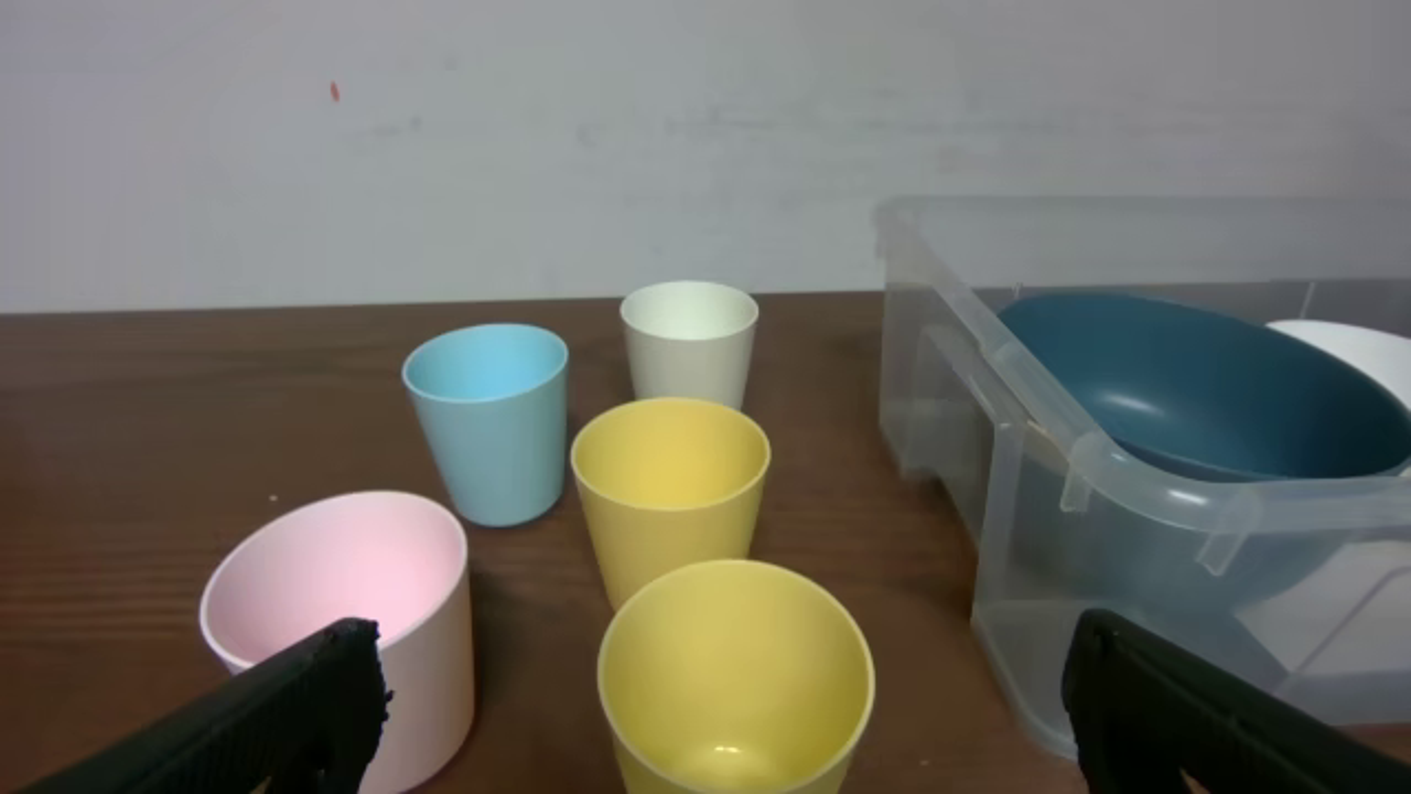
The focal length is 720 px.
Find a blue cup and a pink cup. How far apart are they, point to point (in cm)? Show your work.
Blue cup: at (488, 373), depth ≈ 37.6 cm
Pink cup: at (360, 554), depth ≈ 26.2 cm
Difference across the image ≈ 7.1 cm
Depth difference = 37.6 − 26.2 = 11.4 cm
Straight-line distance = √(difference across the image² + depth difference²) = √(7.1² + 11.4²) = 13.4 cm
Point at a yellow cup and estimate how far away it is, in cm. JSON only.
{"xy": [669, 455], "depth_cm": 32.1}
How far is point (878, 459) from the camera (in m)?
0.420
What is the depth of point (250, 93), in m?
0.513
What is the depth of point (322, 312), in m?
0.583
